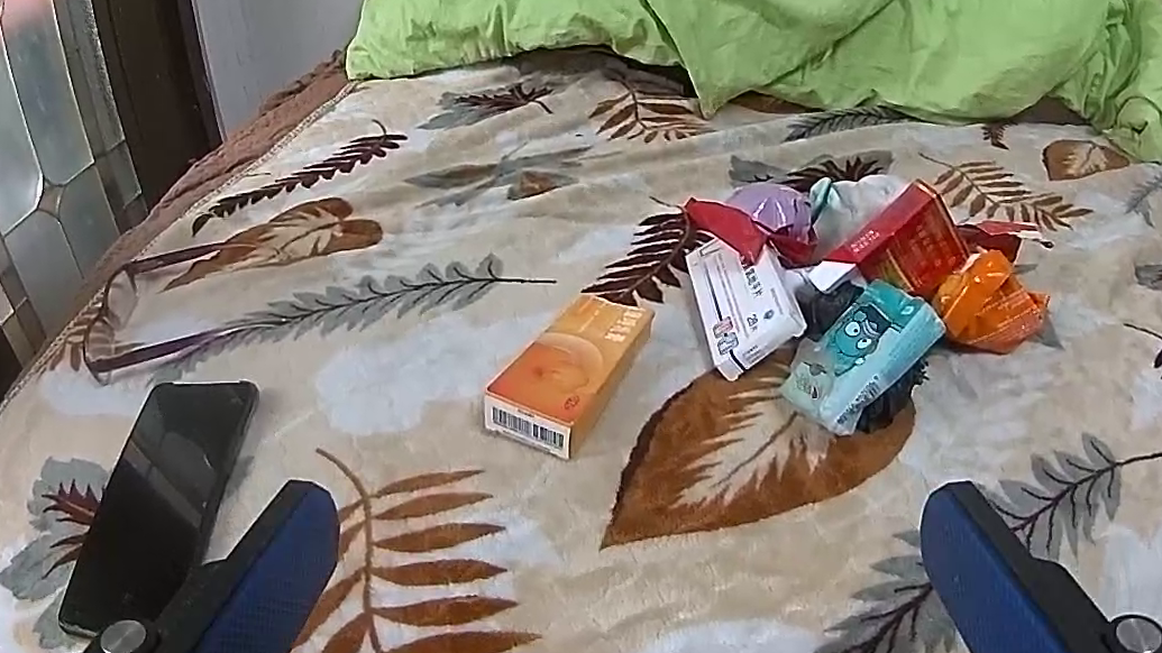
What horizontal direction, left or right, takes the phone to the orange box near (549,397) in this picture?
right
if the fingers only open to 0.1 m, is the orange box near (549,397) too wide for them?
No
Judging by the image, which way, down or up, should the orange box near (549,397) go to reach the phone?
down
